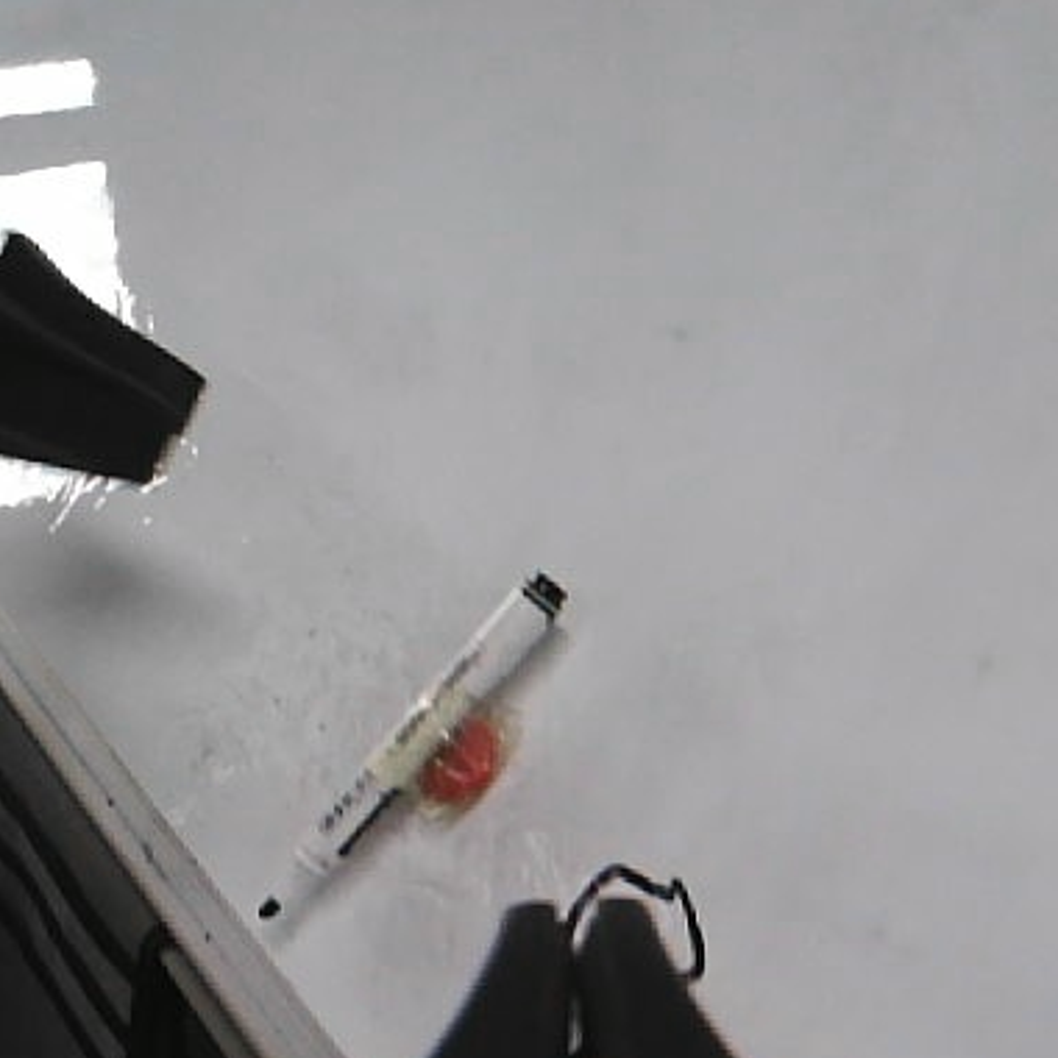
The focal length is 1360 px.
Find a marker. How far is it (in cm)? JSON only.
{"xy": [524, 619], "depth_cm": 44.4}
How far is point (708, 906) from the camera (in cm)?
37.1
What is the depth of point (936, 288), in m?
0.419
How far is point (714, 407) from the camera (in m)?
0.443
